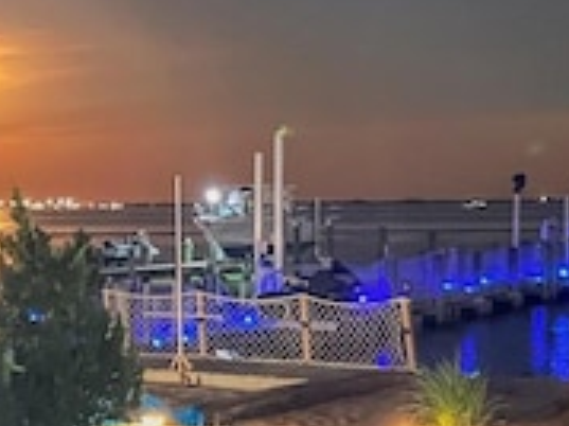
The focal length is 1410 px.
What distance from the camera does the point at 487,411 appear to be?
11221 millimetres

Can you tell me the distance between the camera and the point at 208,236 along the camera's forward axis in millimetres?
29922

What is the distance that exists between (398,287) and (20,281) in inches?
884

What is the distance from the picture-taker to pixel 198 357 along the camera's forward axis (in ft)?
52.9

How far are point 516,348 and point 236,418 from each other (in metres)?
17.8

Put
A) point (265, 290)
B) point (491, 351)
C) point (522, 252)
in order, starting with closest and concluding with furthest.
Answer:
point (265, 290) → point (491, 351) → point (522, 252)

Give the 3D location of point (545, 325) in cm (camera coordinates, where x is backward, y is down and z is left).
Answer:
(-3328, 270, -623)

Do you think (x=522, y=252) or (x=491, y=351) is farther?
(x=522, y=252)

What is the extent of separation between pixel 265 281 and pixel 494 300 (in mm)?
13982

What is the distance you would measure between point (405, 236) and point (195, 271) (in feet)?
156

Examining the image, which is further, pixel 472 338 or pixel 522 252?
pixel 522 252

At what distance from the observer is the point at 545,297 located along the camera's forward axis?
38.4m

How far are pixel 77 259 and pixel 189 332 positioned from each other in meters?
8.40

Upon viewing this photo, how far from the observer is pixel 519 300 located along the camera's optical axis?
3675 cm

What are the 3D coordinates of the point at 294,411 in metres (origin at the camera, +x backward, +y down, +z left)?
(-11.98, 1.70, -0.08)

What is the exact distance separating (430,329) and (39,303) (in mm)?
22241

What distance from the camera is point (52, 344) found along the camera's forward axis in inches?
397

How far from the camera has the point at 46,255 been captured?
10394 millimetres

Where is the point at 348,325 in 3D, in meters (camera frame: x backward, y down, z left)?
(-16.44, 1.32, -0.75)

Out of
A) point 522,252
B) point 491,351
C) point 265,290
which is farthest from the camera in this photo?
point 522,252

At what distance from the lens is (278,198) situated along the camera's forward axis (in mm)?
20743

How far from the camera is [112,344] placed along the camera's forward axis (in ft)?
34.8
